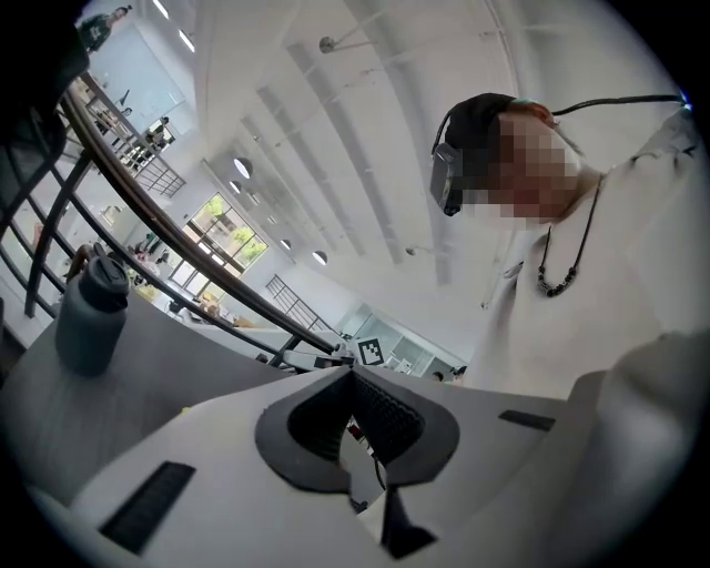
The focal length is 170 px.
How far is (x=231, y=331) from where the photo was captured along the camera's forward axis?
0.727 meters

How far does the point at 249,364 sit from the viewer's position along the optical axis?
65.8cm

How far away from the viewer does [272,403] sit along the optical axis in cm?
6.4

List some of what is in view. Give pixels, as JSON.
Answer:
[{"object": "bottle", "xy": [95, 311]}]

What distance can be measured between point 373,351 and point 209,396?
506 mm

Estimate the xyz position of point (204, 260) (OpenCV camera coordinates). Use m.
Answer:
(-0.580, -0.098, 0.549)

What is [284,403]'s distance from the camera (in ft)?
0.215

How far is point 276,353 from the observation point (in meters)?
0.905

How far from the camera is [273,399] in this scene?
67 mm

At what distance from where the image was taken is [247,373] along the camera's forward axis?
1.969 feet

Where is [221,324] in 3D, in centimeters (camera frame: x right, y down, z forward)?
(-61.6, 19.3, 68.5)

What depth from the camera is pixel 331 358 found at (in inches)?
11.66
